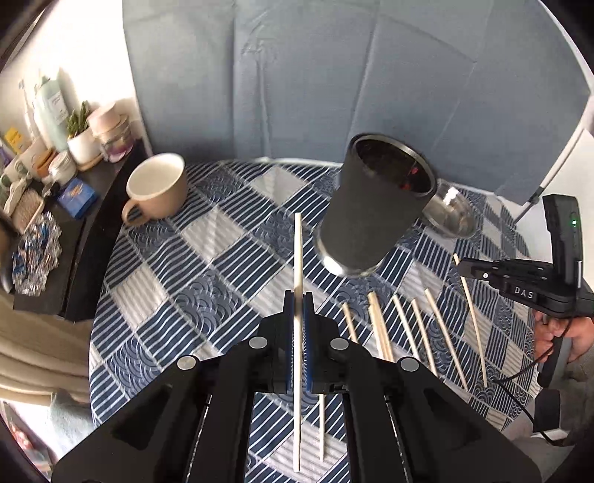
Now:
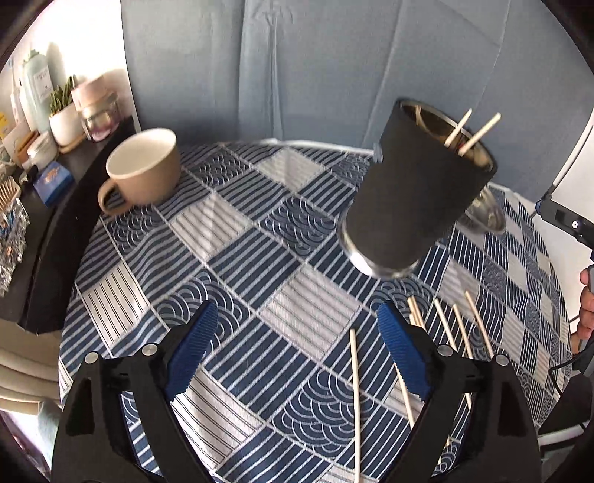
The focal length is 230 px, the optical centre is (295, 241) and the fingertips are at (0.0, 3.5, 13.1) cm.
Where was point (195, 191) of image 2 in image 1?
[200, 205]
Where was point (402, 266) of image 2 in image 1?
[366, 267]
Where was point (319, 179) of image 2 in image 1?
[302, 194]
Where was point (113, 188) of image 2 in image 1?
[134, 206]
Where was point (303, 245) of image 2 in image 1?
[285, 250]
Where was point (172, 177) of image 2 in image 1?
[181, 195]
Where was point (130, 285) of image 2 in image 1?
[152, 281]
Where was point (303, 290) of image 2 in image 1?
[283, 285]
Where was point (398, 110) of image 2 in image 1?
[352, 148]
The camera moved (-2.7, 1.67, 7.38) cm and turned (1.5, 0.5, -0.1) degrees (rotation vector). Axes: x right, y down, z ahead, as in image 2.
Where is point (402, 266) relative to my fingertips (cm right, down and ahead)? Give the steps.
Match in image 1: (366, 267)
Lens distortion: too large to triangulate
Estimated depth ≈ 23.9 cm
Right of the camera ≈ 12.2 cm
Down from the camera ≈ 2.8 cm
Offset = (right, down, depth) - fingertips = (12.2, 2.8, 23.9) - (0.0, 3.5, 13.1) = (12.2, -0.7, 10.8) cm
Is that point where the fingertips would close? no
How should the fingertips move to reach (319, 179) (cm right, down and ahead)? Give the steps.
Match in image 1: (302, 194)
Lens distortion: small
With the camera's turn undone = (302, 194) rotated by (-1.5, -0.5, 0.1) degrees = (300, 200)
Shift in y = 200 - 179 = 21 px
Pixels from centre = 200 - 241 = -41 px
Depth = (focal length · move down - pixels from centre · move ahead) / shift = (230 · 1.67 - (-41) · 7.38) / 21 = (384.1 - (-302.58)) / 21 = 686.68 / 21 = 32.7 cm
Right of the camera ≈ 3.6 cm
Down from the camera ≈ -9.1 cm
Offset = (right, down, depth) - fingertips = (3.6, -9.1, 32.7) - (0.0, 3.5, 13.1) = (3.6, -12.6, 19.6) cm
Is that point where the fingertips would close? no
